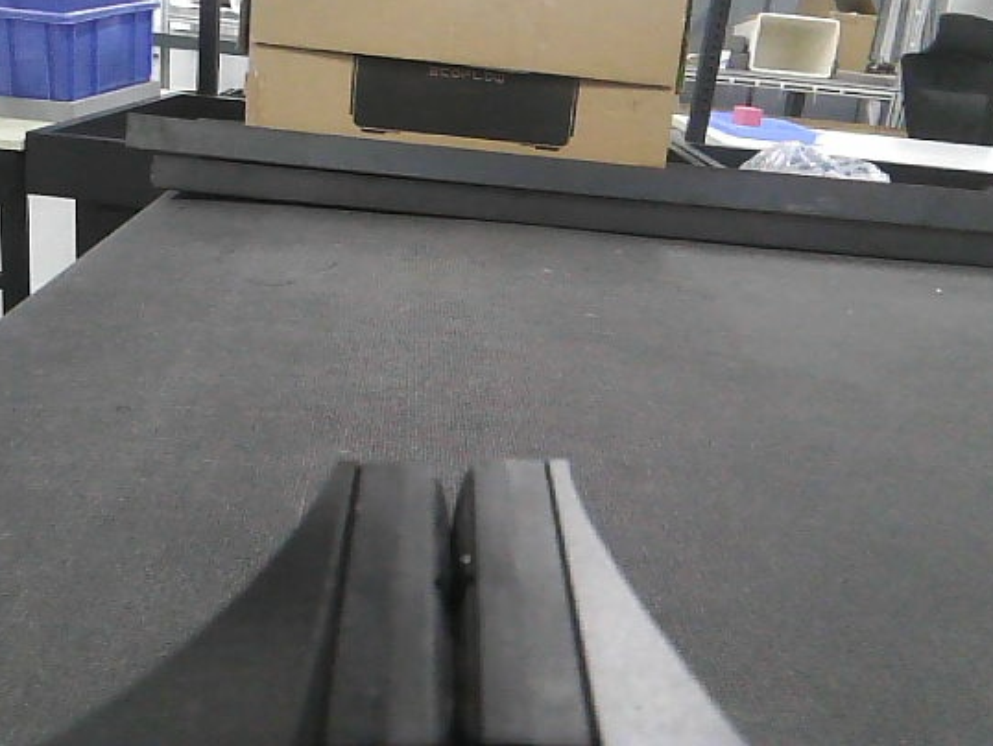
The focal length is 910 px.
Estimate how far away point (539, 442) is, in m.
0.501
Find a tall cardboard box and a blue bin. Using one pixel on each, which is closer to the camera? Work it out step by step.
Tall cardboard box: pixel (405, 36), depth ≈ 92.4 cm
Blue bin: pixel (52, 43), depth ≈ 140.9 cm
Depths: 92.4 < 140.9
Answer: tall cardboard box
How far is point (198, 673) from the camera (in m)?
0.075
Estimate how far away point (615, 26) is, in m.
0.931
